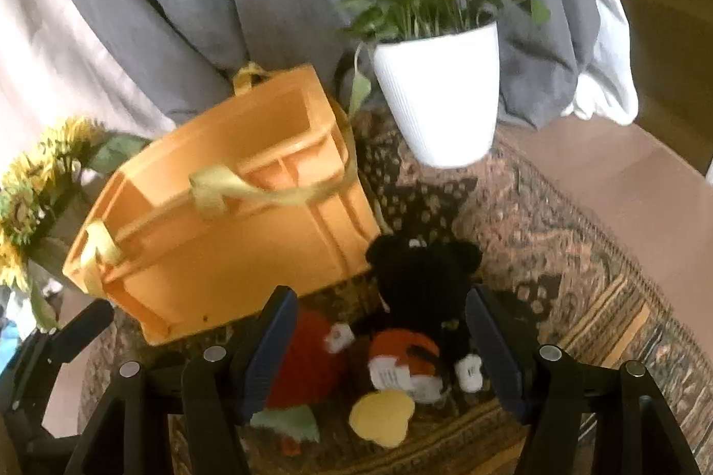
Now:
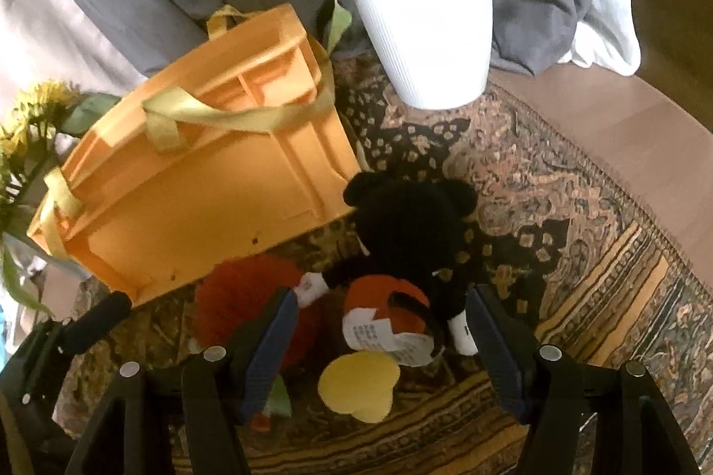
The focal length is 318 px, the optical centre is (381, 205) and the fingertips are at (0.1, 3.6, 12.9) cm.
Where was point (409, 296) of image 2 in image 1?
[423, 347]
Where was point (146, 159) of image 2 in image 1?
[188, 220]
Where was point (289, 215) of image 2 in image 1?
[315, 269]
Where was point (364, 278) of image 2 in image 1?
[386, 332]
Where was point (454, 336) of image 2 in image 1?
[458, 377]
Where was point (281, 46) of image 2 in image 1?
[313, 133]
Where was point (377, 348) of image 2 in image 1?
[397, 388]
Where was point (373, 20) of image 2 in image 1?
[391, 87]
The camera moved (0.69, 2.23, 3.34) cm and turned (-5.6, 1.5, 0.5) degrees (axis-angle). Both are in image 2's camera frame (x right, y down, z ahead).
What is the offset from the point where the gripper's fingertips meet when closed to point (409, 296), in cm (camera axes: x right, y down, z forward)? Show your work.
In image 1: (423, 347)
Lens distortion: too large to triangulate
Depth by eye ~ 14.0 cm
Right of the camera = (x - centre x) * depth / focal length = (409 - 381) * 14.0 / 318 = 1.2 cm
Down from the camera = (y - centre y) * depth / focal length = (296 - 205) * 14.0 / 318 = 4.0 cm
From the fingertips = (right, down, depth) - fingertips = (1.2, 4.0, 14.0) - (0.1, 3.6, 12.9) = (1.1, 0.4, 1.1) cm
Between the fingers? maybe
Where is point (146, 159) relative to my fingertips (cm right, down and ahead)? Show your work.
In image 1: (188, 220)
Lens distortion: too large to triangulate
Depth by eye ~ 15.4 cm
Right of the camera ~ -14.5 cm
Down from the camera ~ -2.9 cm
From the fingertips = (right, down, depth) - fingertips = (-14.5, -2.9, 15.4) - (0.1, 3.6, 12.9) = (-14.6, -6.5, 2.5) cm
Between the fingers? no
